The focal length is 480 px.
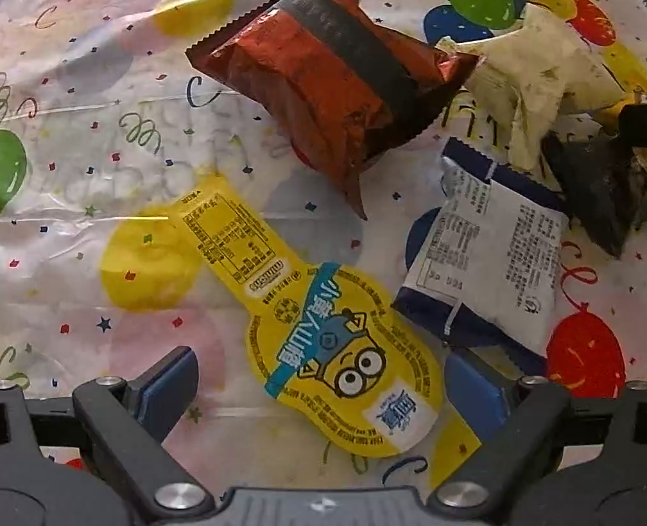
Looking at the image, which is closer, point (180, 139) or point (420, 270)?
point (420, 270)

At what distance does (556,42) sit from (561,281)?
0.102m

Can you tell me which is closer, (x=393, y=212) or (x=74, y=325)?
(x=74, y=325)

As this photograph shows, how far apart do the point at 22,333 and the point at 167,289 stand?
64 mm

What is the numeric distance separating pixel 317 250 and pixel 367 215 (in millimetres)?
25

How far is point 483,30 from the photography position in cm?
23.2

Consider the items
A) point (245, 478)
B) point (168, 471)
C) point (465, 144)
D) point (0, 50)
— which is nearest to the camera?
point (168, 471)

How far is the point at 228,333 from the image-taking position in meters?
0.168

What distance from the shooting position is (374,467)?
0.512 feet

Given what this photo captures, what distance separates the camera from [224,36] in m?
0.185

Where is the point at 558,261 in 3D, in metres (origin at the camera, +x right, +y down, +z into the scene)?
(0.099, 0.000, 0.186)

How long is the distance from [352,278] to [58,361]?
115 millimetres

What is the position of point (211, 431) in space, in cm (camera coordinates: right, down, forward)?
(-3.9, 5.9, 15.7)

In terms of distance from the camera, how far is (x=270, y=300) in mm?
165

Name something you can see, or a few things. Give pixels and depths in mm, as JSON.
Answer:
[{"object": "red-brown foil bag", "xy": [341, 69], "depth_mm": 157}, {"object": "cream packet", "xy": [539, 69], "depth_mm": 174}, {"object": "yellow cartoon-printed snack pack", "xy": [328, 324], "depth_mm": 164}, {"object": "blue-and-white packet", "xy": [493, 260], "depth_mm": 170}, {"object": "black packet", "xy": [603, 189], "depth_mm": 173}]

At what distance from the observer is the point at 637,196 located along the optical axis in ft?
0.580

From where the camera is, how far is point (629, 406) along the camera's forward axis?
0.266 ft

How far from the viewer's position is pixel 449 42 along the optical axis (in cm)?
19.0
